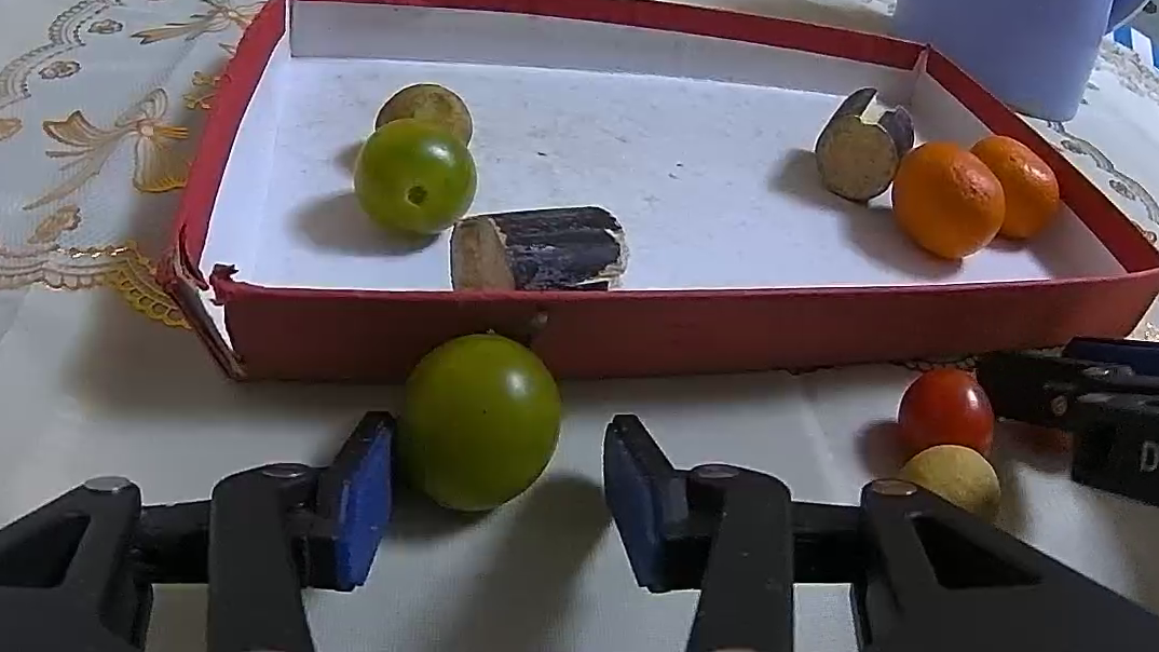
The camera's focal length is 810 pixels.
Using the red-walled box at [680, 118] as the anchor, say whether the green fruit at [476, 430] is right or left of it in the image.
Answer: left
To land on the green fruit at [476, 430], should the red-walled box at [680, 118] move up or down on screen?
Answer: down
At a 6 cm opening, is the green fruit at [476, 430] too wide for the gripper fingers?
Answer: no
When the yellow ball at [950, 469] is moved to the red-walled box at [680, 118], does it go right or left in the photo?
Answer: left
